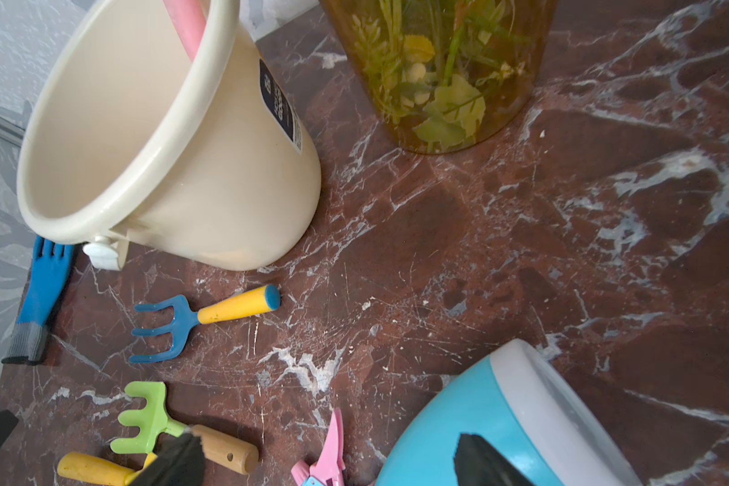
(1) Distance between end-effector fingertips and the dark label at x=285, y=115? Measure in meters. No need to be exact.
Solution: 0.23 meters
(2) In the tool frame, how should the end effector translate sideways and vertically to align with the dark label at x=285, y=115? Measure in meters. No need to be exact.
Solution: left: 0.04 meters, up: 0.08 meters
